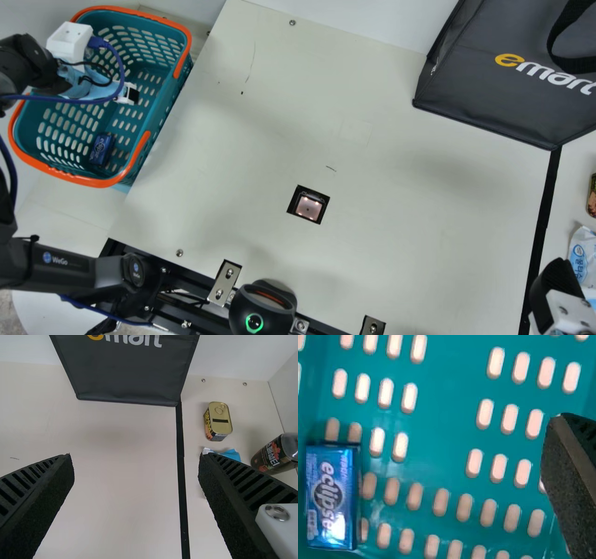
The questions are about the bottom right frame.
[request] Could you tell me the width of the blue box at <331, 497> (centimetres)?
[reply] 3.7 cm or so.
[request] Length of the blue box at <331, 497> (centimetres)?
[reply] My estimate is 7.8 cm.
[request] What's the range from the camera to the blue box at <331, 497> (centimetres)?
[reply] Approximately 28.4 cm.
